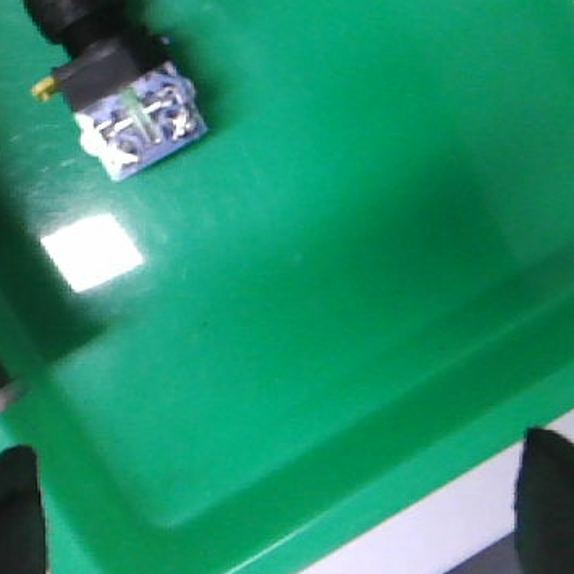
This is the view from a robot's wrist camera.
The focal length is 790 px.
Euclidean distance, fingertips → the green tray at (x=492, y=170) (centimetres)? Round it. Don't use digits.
Eighteen centimetres.
